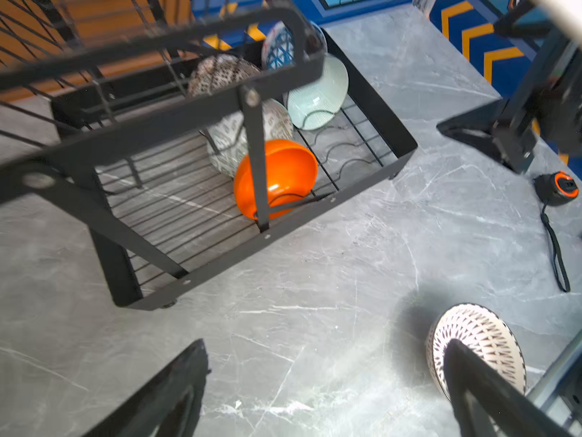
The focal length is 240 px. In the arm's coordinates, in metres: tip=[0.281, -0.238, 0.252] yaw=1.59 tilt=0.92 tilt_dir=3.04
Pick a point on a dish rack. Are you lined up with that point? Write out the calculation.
Dish rack: at (107, 144)
Going straight down, the gripper lands at: (295, 343)
Error right in the picture: about -0.101 m
Error up in the picture: about 0.082 m
Picture right, in the arm's axes = (cos(yaw), sin(yaw)) = (cos(1.59), sin(1.59)) = (-0.019, 1.000)
Picture up, in the arm's axes = (-sin(yaw), cos(yaw)) = (-1.000, -0.019)
Move = error right * picture right + error up * picture up = -0.101 * (-0.019, 1.000) + 0.082 * (-1.000, -0.019) = (-0.080, -0.103) m
New position = tip + move = (0.281, -0.238) + (-0.080, -0.103) = (0.201, -0.341) m
Length of the move = sqrt((-0.080)^2 + (-0.103)^2) = 0.130 m
Lined up (within 0.02 m)? 0.130 >= 0.02, so no
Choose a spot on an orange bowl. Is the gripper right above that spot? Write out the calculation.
Orange bowl: at (291, 161)
Going straight down, the gripper lands at: (295, 343)
Error right in the picture: about -0.018 m
Error up in the picture: about 0.198 m
Picture right, in the arm's axes = (cos(yaw), sin(yaw)) = (cos(1.59), sin(1.59)) = (-0.019, 1.000)
Picture up, in the arm's axes = (-sin(yaw), cos(yaw)) = (-1.000, -0.019)
Move = error right * picture right + error up * picture up = -0.018 * (-0.019, 1.000) + 0.198 * (-1.000, -0.019) = (-0.198, -0.022) m
New position = tip + move = (0.281, -0.238) + (-0.198, -0.022) = (0.083, -0.260) m
Length of the move = sqrt((-0.198)^2 + (-0.022)^2) = 0.199 m
Lined up (within 0.02 m)? 0.199 >= 0.02, so no
